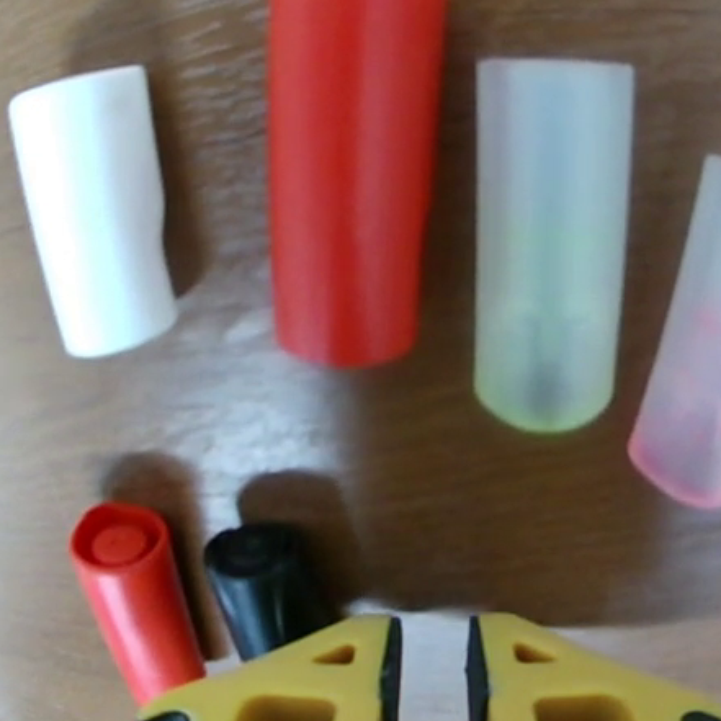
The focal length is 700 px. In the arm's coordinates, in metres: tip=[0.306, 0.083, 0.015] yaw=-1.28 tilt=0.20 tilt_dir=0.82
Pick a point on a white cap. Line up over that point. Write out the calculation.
White cap: pixel (84, 129)
Spot straight below the gripper: (472, 591)
Error right in the picture ≈ -0.042 m
Error up in the picture ≈ 0.069 m
Picture right, in the arm's axes = (cos(yaw), sin(yaw)) = (cos(-1.28), sin(-1.28)) = (0.287, -0.958)
Picture up, in the arm's axes = (-sin(yaw), cos(yaw)) = (0.958, 0.287)
Move = error right * picture right + error up * picture up = -0.042 * (0.287, -0.958) + 0.069 * (0.958, 0.287) = (0.054, 0.060) m
New position = tip + move = (0.306, 0.083) + (0.054, 0.060) = (0.360, 0.143) m
Distance to move = sqrt(0.054^2 + 0.060^2) = 0.081 m
Already lined up (within 0.02 m)? 0.081 >= 0.02, so no
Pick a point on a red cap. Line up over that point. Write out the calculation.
Red cap: pixel (355, 33)
Spot straight below the gripper: (472, 591)
Error right in the picture ≈ -0.010 m
Error up in the picture ≈ 0.077 m
Picture right, in the arm's axes = (cos(yaw), sin(yaw)) = (cos(-1.28), sin(-1.28)) = (0.287, -0.958)
Picture up, in the arm's axes = (-sin(yaw), cos(yaw)) = (0.958, 0.287)
Move = error right * picture right + error up * picture up = -0.010 * (0.287, -0.958) + 0.077 * (0.958, 0.287) = (0.071, 0.032) m
New position = tip + move = (0.306, 0.083) + (0.071, 0.032) = (0.377, 0.115) m
Distance to move = sqrt(0.071^2 + 0.032^2) = 0.078 m
Already lined up (within 0.02 m)? 0.078 >= 0.02, so no
